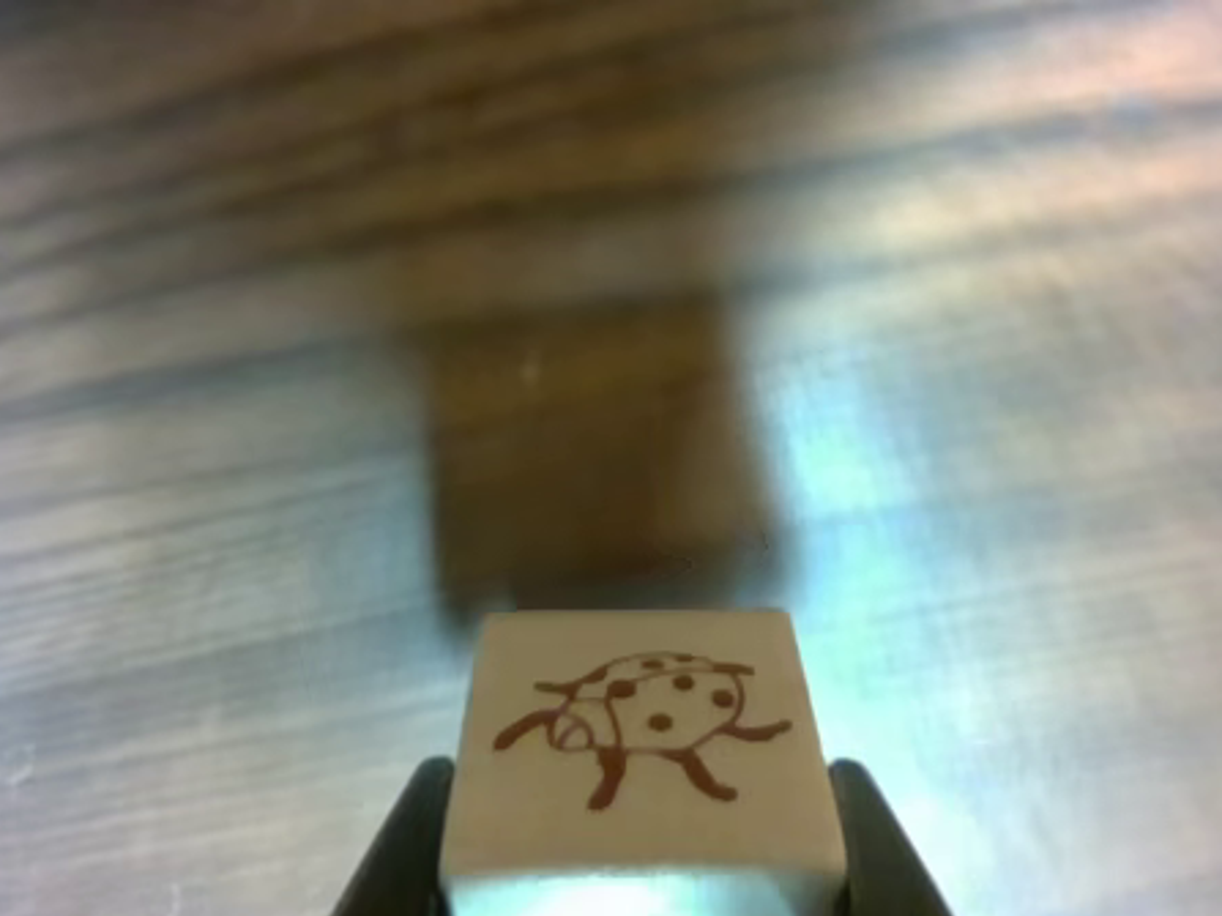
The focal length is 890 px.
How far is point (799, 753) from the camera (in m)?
0.08
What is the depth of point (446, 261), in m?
0.08
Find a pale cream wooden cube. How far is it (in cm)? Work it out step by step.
Location: (643, 832)
Opposite edges: (452, 798), (832, 798)
Size in the image = 832 − 452 = 380 px
Actual size ≈ 3.2 cm
Depth = focal length × actual size / size in the image = 890 × 3.2 / 380 = 7.5 cm
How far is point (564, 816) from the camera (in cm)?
7.1
